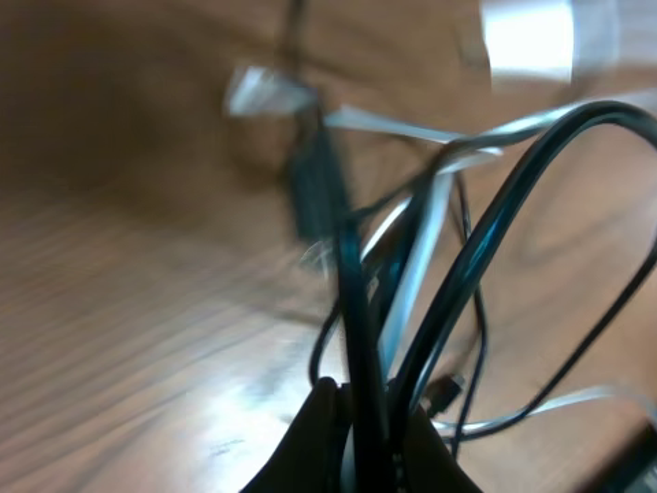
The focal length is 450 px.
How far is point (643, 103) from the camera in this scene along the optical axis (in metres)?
0.29

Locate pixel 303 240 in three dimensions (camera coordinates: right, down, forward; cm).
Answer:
(-1.3, -0.3, 23.4)

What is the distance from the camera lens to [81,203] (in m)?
0.21

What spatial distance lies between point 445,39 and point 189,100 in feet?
0.49

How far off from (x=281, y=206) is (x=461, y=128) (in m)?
0.12

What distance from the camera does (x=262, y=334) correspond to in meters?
0.23

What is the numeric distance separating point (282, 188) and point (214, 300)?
6.6cm

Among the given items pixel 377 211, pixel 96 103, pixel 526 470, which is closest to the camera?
pixel 96 103

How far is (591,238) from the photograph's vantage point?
28.0cm

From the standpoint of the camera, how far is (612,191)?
285 millimetres

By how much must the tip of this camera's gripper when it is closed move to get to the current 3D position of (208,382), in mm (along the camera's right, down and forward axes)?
(-65, 33, 127)

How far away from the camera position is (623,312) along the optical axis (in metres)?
0.29

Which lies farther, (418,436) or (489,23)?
(489,23)

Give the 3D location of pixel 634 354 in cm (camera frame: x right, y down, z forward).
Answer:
(21.2, 7.5, 28.9)

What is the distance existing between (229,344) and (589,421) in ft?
0.78

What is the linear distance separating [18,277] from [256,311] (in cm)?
10.3

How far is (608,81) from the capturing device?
0.28 m

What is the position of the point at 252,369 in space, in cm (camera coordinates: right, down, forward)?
(-3.8, 6.2, 22.7)

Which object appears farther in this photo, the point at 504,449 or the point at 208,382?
the point at 504,449

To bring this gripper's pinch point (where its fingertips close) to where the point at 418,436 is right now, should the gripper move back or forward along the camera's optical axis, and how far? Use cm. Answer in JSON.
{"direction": "back", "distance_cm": 2.9}

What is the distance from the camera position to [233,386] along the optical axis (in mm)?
225

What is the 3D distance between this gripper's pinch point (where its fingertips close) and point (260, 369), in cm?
14.2

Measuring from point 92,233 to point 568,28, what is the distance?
30.5cm

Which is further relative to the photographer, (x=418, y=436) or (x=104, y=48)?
(x=104, y=48)

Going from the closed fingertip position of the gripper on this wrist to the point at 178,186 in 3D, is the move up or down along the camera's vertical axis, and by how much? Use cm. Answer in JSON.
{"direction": "up", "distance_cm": 6.2}

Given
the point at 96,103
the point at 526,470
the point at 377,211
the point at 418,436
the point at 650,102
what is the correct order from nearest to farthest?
the point at 418,436 < the point at 96,103 < the point at 377,211 < the point at 526,470 < the point at 650,102

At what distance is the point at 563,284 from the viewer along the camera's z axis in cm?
27.4
